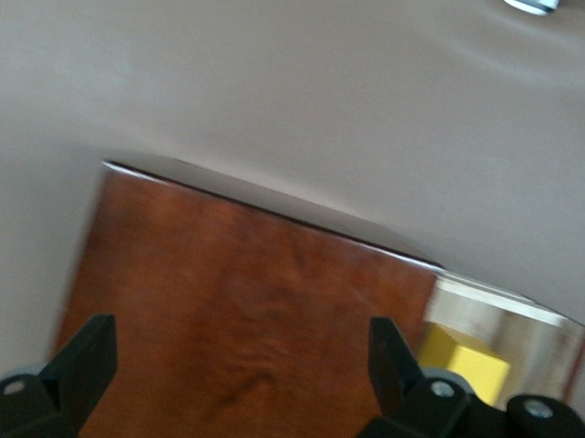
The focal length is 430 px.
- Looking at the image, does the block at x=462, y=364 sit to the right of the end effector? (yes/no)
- Yes
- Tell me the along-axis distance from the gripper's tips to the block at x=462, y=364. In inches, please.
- About 7.4 in
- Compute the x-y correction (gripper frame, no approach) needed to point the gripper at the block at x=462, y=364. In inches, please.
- Right 6.8 in, down 4.5 in
